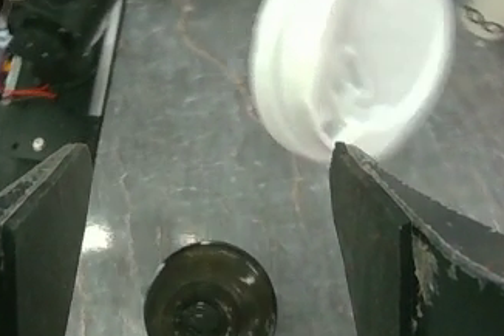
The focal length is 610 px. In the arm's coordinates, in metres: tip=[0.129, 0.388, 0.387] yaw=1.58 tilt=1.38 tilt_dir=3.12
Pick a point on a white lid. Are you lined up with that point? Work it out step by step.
White lid: pixel (353, 47)
Spot straight below the gripper: (158, 323)
Offset right in the image ≈ 0.058 m
Offset up in the image ≈ 0.062 m
Image right, in the arm's axes = (cos(yaw), sin(yaw)) = (cos(1.58), sin(1.58)) = (-0.009, 1.000)
Image up, in the arm's axes = (-sin(yaw), cos(yaw)) = (-1.000, -0.009)
Move = offset right × image right + offset up × image up = 0.058 × (-0.009, 1.000) + 0.062 × (-1.000, -0.009) = (-0.063, 0.057) m
New position = tip + move = (0.129, 0.388) + (-0.063, 0.057) = (0.066, 0.445) m
Length of the move = √((-0.063)² + 0.057²) = 0.085 m
Lined up (within 0.02 m)? 0.085 ≥ 0.02, so no
